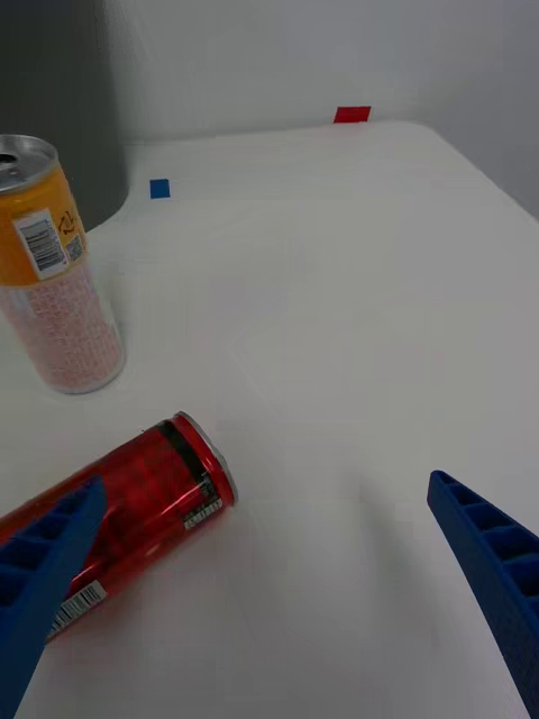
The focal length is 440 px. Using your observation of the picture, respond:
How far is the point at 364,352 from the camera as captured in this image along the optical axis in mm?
295

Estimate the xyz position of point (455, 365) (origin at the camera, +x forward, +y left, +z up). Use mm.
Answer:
(289, -123, -3)

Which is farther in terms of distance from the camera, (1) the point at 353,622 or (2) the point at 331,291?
(2) the point at 331,291

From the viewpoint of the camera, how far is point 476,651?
0.187 metres

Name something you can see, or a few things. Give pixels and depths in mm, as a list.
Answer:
- gray bin (57,102): 303 mm
- orange-pink can (57,287): 208 mm

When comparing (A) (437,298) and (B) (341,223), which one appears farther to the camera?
(B) (341,223)

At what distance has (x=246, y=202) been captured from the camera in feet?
1.348

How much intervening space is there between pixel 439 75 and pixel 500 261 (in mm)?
293

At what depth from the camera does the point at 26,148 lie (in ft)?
0.635

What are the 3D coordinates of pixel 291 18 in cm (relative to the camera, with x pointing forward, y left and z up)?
(43.3, -2.3, 34.0)

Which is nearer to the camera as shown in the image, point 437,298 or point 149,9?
point 437,298

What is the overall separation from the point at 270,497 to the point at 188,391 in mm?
84

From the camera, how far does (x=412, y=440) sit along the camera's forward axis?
25.2 centimetres

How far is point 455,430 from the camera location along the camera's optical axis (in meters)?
0.258

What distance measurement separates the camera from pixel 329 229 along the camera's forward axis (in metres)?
0.385

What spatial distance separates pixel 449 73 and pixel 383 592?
1.855 ft

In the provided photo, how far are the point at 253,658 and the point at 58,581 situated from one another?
0.371ft

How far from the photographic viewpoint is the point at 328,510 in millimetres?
226
